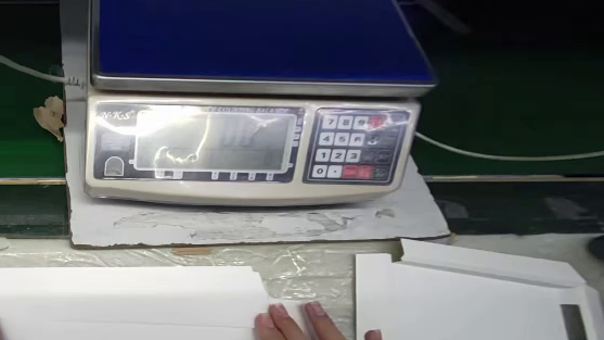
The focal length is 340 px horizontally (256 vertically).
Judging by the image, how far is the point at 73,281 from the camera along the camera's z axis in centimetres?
23.6

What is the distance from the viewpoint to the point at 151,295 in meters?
0.27

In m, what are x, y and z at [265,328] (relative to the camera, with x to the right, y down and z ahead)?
(-0.012, 0.168, 0.292)

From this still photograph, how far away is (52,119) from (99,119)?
14.9 centimetres

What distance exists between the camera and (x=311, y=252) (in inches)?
16.47

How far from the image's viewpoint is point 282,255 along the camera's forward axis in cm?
40.1

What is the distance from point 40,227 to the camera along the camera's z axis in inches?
11.18

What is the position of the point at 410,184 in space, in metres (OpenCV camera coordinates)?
(0.109, 0.027, 0.527)

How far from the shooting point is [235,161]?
0.35 metres

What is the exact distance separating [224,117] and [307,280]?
0.759ft

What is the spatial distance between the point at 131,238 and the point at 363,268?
24.7cm

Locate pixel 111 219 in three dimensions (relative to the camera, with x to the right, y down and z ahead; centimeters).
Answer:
(-16.1, 5.1, 31.5)

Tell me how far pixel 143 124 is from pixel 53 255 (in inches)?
7.23

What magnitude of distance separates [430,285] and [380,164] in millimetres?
176

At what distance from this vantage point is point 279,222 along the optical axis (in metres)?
0.41

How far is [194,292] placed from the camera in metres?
0.29

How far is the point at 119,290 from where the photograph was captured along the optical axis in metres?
0.25
